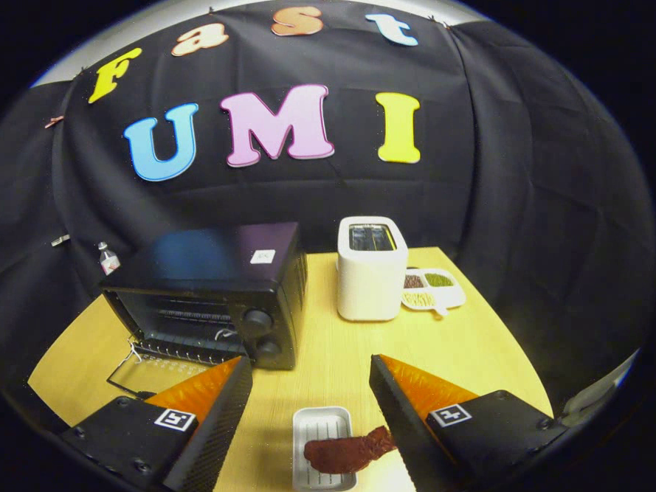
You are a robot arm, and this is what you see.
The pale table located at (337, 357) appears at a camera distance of 0.340 m.
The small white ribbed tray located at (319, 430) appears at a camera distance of 0.202 m.
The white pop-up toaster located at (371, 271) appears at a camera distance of 0.384 m.
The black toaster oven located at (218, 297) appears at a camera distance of 0.257 m.
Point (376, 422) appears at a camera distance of 0.218 m.
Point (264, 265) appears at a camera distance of 0.297 m.
